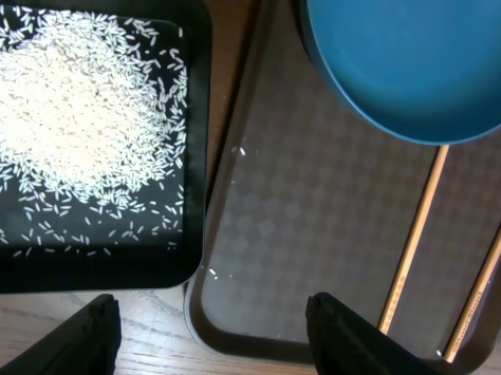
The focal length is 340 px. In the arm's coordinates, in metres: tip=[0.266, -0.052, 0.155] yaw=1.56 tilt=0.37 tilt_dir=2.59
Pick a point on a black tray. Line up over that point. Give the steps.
Black tray: pixel (29, 263)
Spot straight below the gripper: (166, 205)
Error right in the picture ≈ -0.096 m
Error up in the picture ≈ -0.039 m
Picture right, in the arm's axes = (cos(yaw), sin(yaw)) = (cos(1.56), sin(1.56)) = (0.011, 1.000)
Picture up, in the arm's axes = (-sin(yaw), cos(yaw)) = (-1.000, 0.011)
Move = error right × picture right + error up × picture up = -0.096 × (0.011, 1.000) + (-0.039) × (-1.000, 0.011) = (0.038, -0.096) m
New position = tip + move = (0.266, -0.052) + (0.038, -0.096) = (0.304, -0.148) m
Length of the move = √(0.038² + (-0.096)²) = 0.103 m
Lined up already (within 0.02 m)? 0.103 ≥ 0.02, so no
